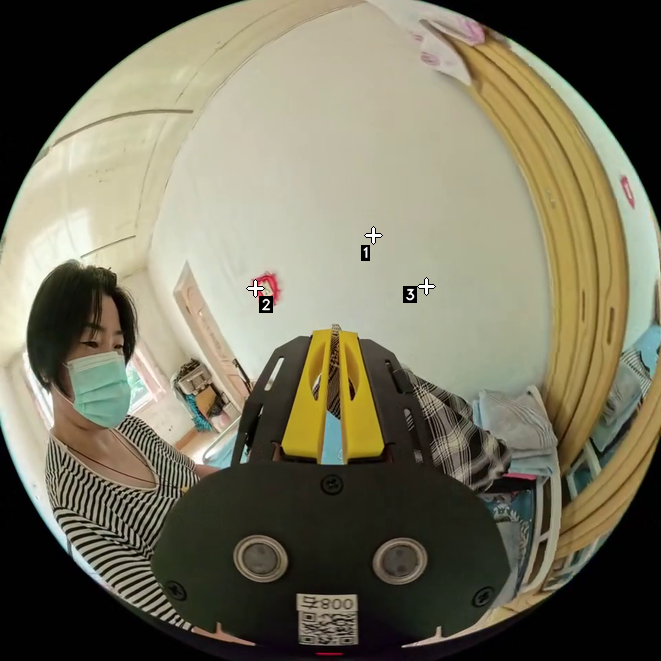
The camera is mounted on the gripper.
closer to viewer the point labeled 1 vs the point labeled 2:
the point labeled 1
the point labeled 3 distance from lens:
61 cm
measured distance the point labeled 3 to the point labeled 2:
98 cm
